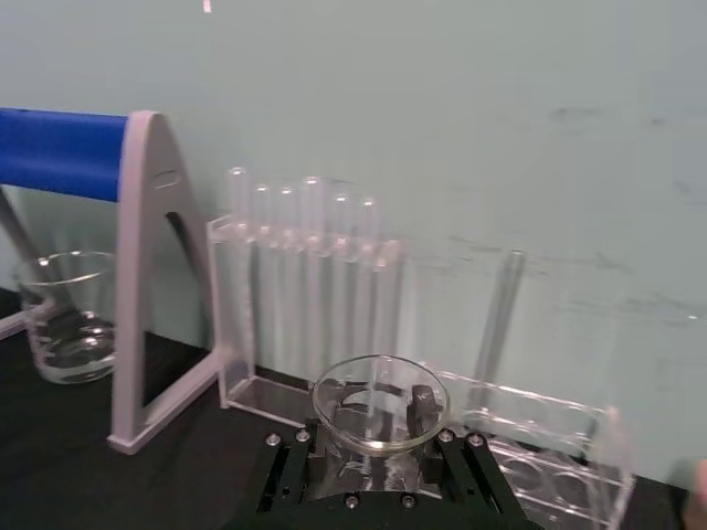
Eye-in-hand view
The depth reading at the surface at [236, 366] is 42.4 centimeters.
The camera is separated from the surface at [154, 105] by 42.7 centimeters.
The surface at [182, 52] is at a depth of 39.5 centimeters.
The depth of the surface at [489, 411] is 37.6 centimeters.
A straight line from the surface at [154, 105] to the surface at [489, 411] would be 42.8 centimeters long.
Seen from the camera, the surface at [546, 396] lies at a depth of 35.9 centimeters.
